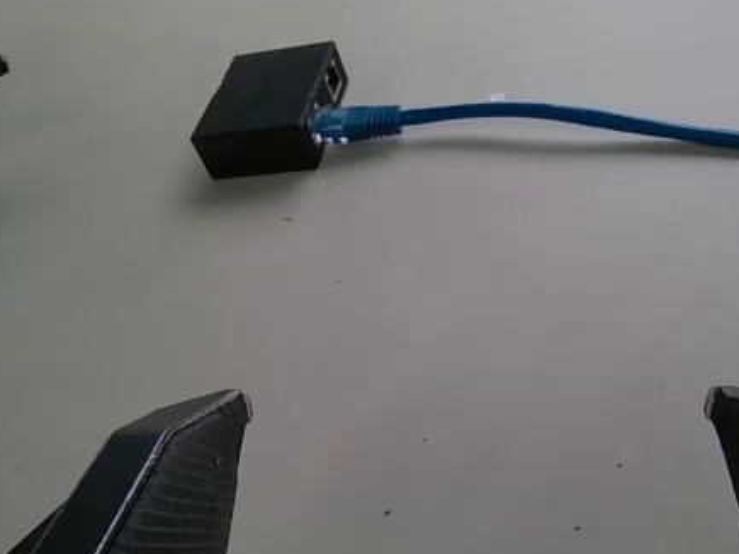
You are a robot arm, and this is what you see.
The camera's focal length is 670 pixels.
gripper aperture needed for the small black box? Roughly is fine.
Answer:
51 millimetres
